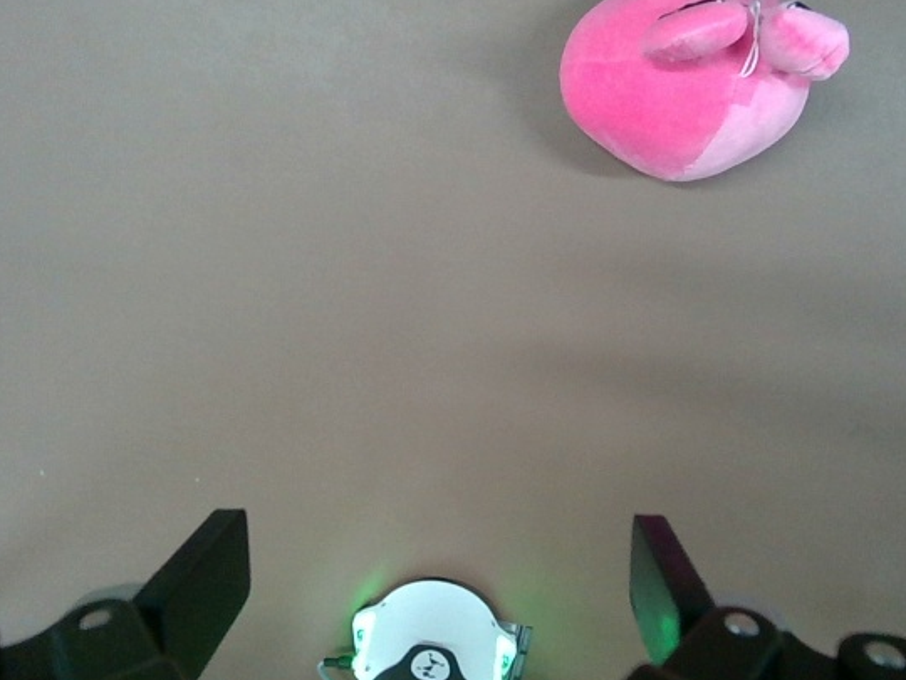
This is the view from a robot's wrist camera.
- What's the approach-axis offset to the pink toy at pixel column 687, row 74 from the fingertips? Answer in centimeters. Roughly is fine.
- 28 cm
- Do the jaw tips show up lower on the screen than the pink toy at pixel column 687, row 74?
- yes
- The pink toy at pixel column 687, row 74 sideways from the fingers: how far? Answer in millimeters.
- right by 147 mm
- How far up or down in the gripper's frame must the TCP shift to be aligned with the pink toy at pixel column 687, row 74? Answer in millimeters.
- up by 194 mm
